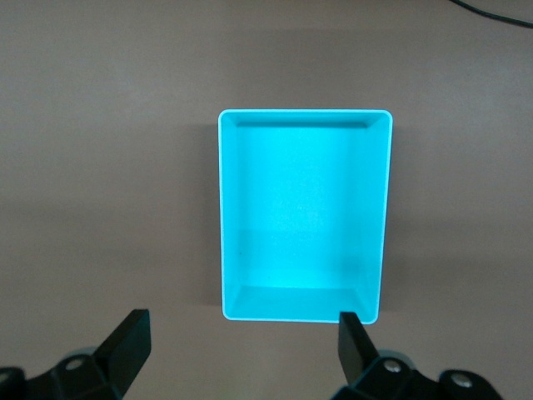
Q1. left or right of the gripper, the turquoise bin near <304, 172>?
1) right 2) left
A1. 1

Q2. How far is the turquoise bin near <304, 172> in front of your fingers, counting only the direction they point?
1) 15.8 inches 2) 11.1 inches
A2. 1

